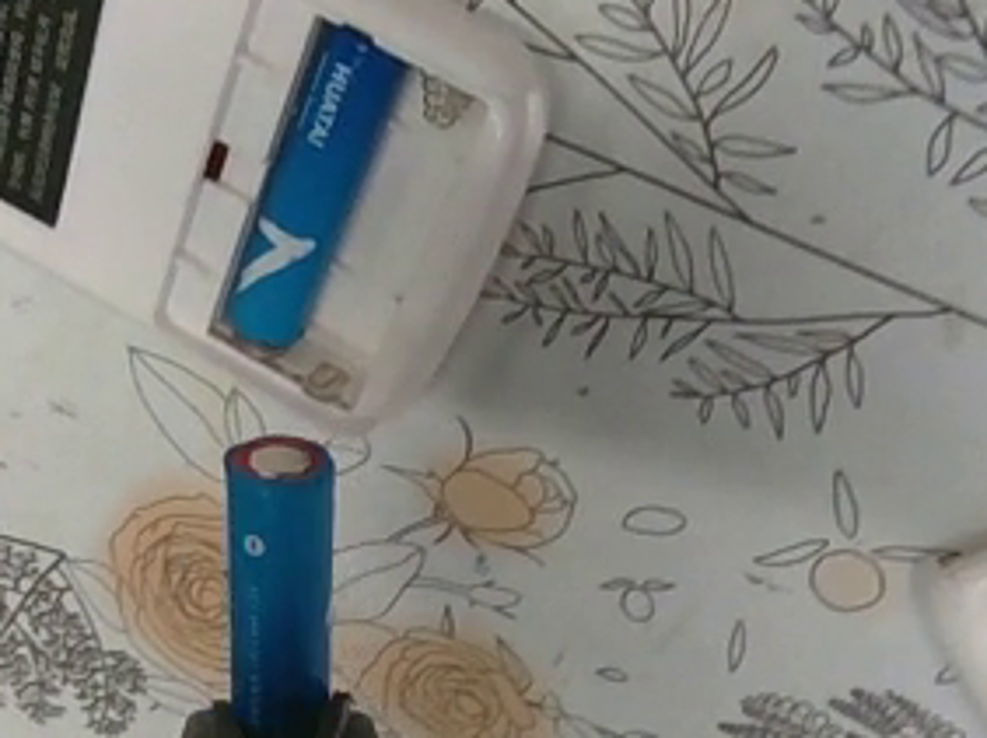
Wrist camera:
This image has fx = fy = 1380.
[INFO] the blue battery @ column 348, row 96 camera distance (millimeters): 156
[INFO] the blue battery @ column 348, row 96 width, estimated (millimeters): 10
